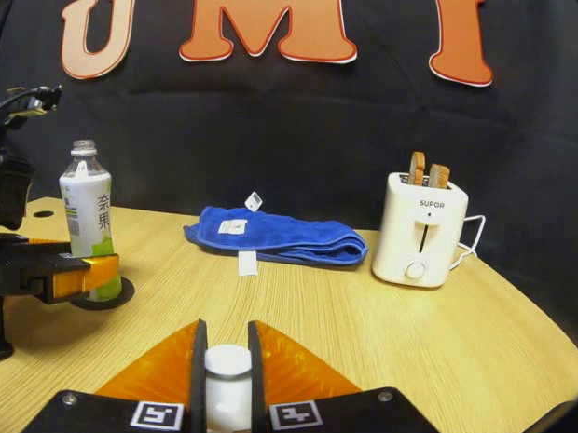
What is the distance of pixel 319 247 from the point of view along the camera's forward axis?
0.510 metres

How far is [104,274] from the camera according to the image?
262 mm

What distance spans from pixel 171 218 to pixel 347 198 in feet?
1.355

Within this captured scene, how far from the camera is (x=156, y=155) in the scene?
2.084ft

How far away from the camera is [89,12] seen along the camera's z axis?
1.562ft

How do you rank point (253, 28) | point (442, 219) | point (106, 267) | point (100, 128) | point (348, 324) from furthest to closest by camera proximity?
point (100, 128) > point (253, 28) > point (442, 219) > point (348, 324) > point (106, 267)

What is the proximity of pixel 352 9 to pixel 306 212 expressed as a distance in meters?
0.508

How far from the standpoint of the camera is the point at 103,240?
0.278 metres

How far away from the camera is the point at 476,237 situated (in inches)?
21.51

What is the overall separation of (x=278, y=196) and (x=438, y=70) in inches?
18.53

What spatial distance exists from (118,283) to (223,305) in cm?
13.9

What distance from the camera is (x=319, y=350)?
0.289m

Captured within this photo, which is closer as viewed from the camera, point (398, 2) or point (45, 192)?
point (398, 2)

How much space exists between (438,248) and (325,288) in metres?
0.180

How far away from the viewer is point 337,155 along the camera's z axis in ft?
1.955

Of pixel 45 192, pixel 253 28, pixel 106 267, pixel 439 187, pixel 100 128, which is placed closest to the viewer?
pixel 106 267

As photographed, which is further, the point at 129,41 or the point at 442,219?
the point at 129,41

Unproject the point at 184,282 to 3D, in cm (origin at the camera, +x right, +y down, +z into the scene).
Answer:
(-14.7, 11.2, 40.2)

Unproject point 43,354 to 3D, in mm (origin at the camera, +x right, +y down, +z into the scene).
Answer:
(-232, 170, 191)

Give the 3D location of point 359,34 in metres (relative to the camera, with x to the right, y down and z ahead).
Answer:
(0.163, -0.394, 0.475)

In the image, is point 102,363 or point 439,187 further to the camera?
point 439,187

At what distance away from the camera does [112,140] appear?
0.622 m

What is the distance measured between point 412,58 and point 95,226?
62.7cm
